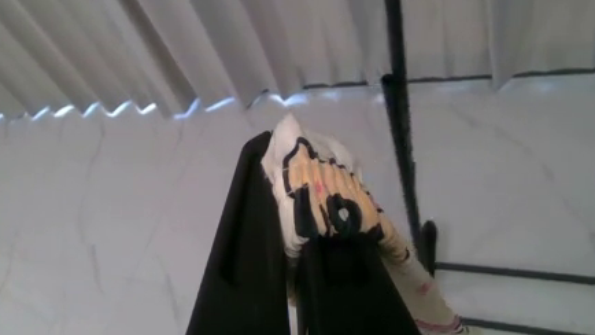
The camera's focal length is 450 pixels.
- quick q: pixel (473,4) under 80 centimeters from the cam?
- no
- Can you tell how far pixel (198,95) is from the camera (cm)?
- Roughly 196.0 centimeters.
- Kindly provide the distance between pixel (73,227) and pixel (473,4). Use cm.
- ~169.2 centimeters
